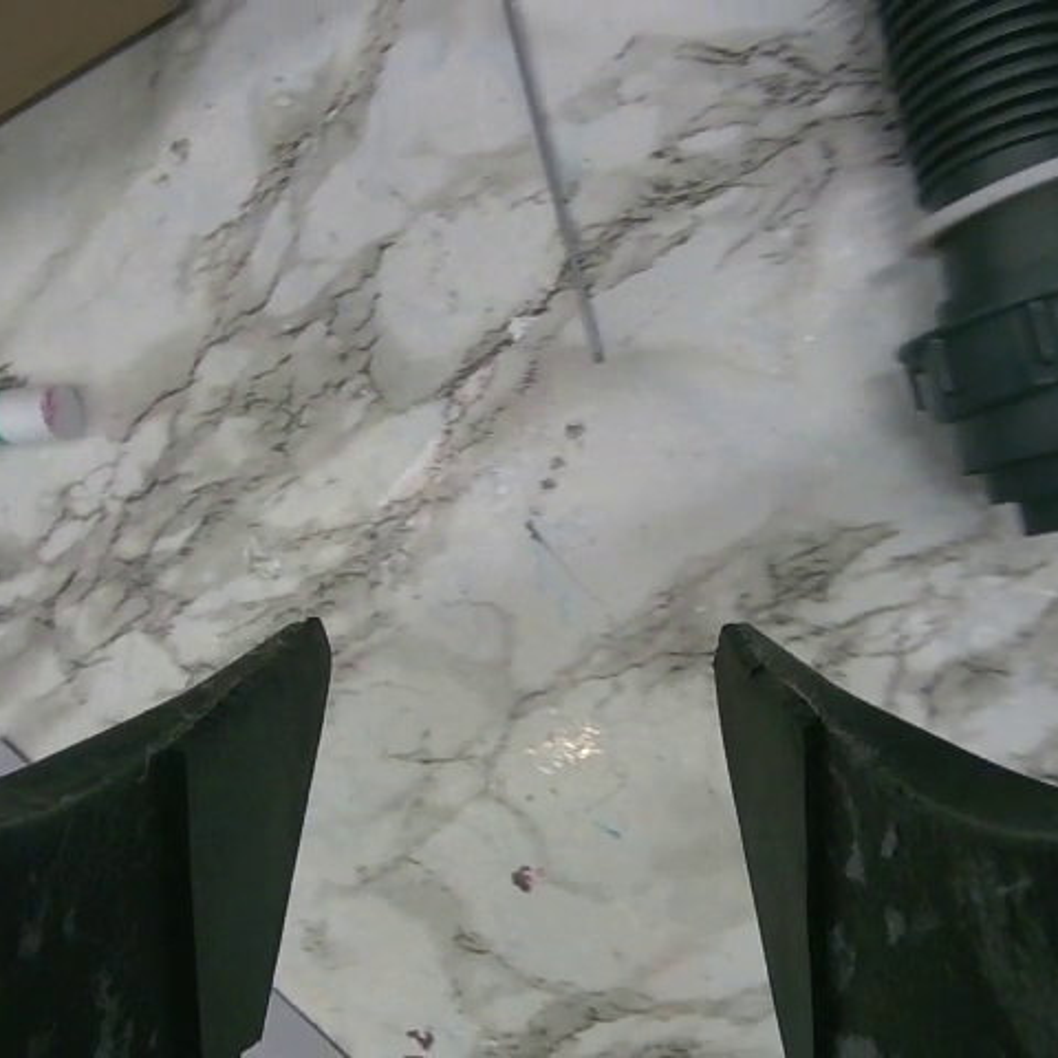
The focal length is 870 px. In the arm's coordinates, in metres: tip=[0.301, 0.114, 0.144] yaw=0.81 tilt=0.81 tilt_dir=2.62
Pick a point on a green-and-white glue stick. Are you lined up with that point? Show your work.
Green-and-white glue stick: at (14, 417)
Spot straight below the gripper: (640, 558)
Offset right in the image ≈ -0.229 m
Offset up in the image ≈ 0.052 m
Image right, in the arm's axes = (cos(yaw), sin(yaw)) = (cos(0.81), sin(0.81)) = (0.689, 0.724)
Image up, in the arm's axes = (-sin(yaw), cos(yaw)) = (-0.724, 0.689)
Move = offset right × image right + offset up × image up = -0.229 × (0.689, 0.724) + 0.052 × (-0.724, 0.689) = (-0.195, -0.130) m
New position = tip + move = (0.301, 0.114) + (-0.195, -0.130) = (0.106, -0.016) m
Distance to move = √((-0.195)² + (-0.130)²) = 0.234 m
Lined up (within 0.02 m)? 0.234 ≥ 0.02, so no
